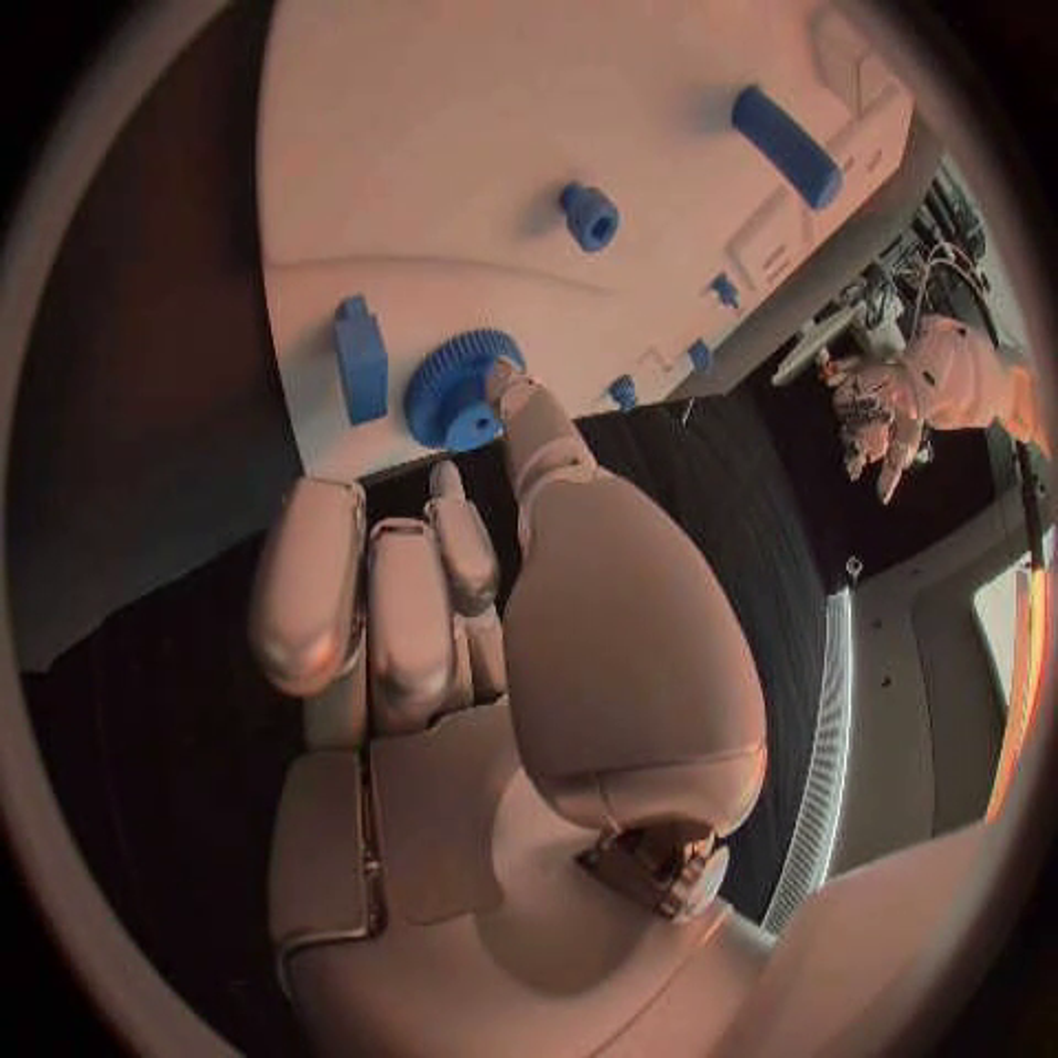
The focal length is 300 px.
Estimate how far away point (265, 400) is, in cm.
8.1
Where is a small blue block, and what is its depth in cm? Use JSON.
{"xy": [362, 360], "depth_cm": 6.7}
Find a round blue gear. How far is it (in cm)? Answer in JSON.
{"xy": [459, 386], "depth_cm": 12.0}
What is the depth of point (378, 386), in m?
0.08
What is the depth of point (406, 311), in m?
0.09
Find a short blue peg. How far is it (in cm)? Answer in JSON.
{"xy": [591, 214], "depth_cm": 6.0}
